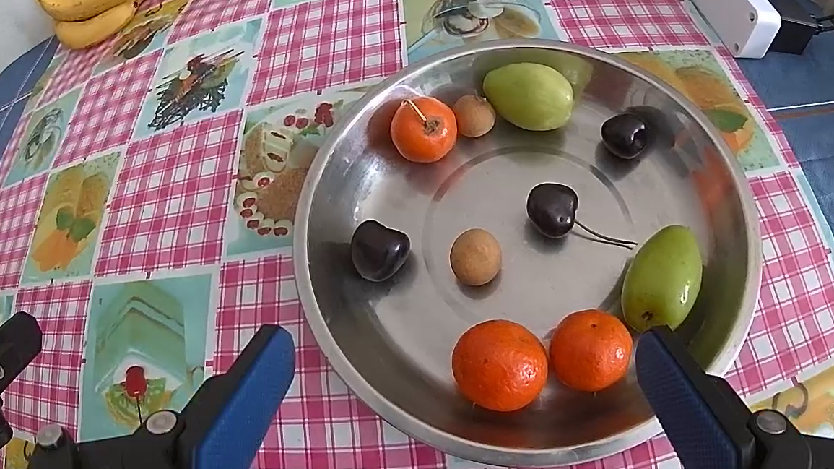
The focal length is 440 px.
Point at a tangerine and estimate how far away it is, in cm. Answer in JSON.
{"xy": [498, 358], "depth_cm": 16.4}
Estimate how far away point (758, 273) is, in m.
0.172
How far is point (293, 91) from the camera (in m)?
0.298
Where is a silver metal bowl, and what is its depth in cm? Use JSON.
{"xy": [390, 337], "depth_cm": 20.5}
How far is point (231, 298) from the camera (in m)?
0.223
